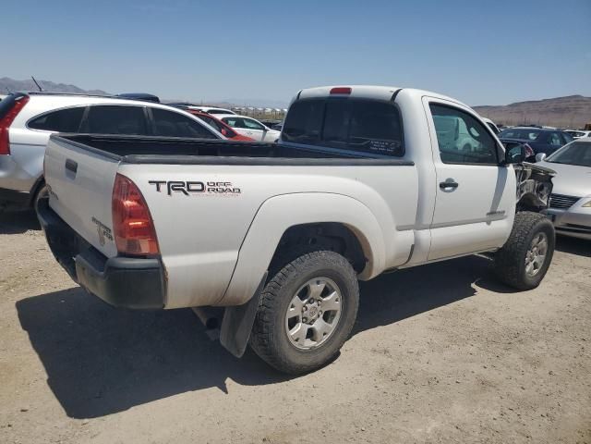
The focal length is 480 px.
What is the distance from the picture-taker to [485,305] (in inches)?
188

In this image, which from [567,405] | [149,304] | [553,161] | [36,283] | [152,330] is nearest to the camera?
[149,304]

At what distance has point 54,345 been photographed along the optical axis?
3.47 m

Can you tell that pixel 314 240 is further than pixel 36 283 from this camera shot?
No

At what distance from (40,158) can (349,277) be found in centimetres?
442

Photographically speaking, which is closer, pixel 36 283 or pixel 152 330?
pixel 152 330

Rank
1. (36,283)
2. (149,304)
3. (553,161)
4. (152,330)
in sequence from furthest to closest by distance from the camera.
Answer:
(553,161), (36,283), (152,330), (149,304)

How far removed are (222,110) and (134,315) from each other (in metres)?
16.1

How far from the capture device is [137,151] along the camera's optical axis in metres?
4.20

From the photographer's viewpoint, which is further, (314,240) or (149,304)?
(314,240)

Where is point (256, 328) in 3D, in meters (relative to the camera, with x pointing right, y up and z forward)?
(-0.25, -0.67, 2.99)

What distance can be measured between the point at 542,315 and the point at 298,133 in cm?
295

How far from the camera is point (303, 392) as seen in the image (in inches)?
123

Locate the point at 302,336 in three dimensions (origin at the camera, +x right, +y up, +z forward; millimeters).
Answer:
(46, -763, 3199)

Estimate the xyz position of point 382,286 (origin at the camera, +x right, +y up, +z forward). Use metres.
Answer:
(0.93, -0.69, 5.11)

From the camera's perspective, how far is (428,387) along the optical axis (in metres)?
3.27

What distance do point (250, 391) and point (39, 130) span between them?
4498 mm

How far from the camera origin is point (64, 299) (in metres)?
4.25

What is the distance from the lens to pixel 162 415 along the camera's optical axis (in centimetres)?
279

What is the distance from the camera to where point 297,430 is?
2742mm

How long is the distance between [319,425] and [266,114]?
72903 mm

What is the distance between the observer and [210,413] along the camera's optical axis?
112 inches

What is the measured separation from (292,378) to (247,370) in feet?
1.07
